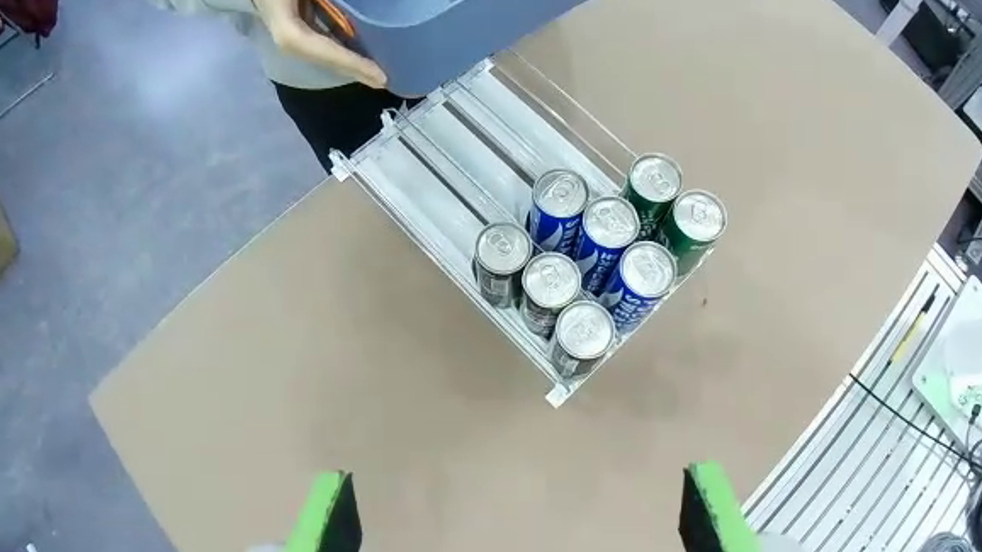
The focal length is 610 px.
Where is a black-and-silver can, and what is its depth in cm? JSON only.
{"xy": [505, 248], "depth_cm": 54.7}
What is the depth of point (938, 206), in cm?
72.3
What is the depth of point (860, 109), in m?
0.763
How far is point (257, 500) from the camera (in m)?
0.586
